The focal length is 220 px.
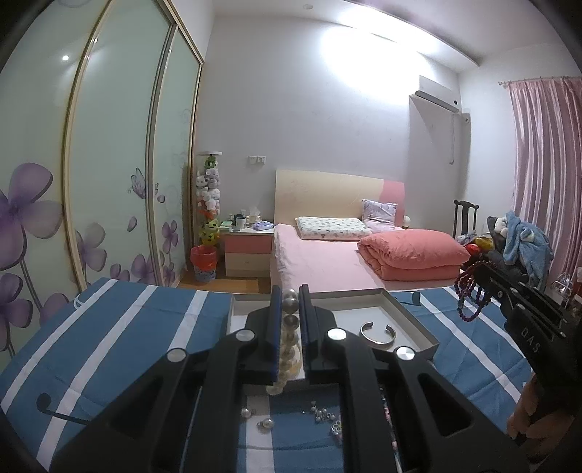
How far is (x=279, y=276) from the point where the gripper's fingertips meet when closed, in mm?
1267

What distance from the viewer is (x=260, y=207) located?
2.247 meters

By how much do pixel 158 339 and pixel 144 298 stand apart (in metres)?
0.145

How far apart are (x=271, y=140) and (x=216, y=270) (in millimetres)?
1404

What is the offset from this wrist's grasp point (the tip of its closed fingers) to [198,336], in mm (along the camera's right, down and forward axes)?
(-152, 129, 189)

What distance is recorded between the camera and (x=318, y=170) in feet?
7.263

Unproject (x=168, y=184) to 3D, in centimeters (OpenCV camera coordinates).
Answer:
(-98.2, -42.2, 157.5)

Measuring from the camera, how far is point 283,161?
2155 mm

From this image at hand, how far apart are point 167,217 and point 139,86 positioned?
1042 millimetres

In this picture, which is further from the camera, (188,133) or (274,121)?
(274,121)

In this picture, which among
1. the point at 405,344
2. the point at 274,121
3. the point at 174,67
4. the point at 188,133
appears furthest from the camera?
the point at 274,121

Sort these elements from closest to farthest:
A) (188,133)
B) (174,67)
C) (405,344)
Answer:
1. (405,344)
2. (174,67)
3. (188,133)

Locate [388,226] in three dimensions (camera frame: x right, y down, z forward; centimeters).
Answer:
(99.9, -10.8, 213.3)

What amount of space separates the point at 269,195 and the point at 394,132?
5.289 feet

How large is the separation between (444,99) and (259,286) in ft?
10.381

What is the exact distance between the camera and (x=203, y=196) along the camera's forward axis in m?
1.959

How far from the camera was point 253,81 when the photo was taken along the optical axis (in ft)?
6.200

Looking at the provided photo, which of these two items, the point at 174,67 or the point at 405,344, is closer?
the point at 405,344

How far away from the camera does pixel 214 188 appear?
6.482ft

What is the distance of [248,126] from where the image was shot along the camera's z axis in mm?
2024

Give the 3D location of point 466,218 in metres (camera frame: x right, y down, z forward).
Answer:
(2.073, -0.224, 2.039)

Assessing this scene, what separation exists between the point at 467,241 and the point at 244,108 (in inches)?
108.38

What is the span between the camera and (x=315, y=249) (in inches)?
65.85

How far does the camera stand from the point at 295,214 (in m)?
2.226

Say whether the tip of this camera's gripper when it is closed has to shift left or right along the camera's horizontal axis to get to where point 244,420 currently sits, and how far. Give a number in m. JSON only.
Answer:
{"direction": "left", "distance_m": 0.052}

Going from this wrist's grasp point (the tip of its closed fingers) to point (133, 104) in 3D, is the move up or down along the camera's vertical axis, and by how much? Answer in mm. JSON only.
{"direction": "up", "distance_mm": 802}

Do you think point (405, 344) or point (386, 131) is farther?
point (386, 131)
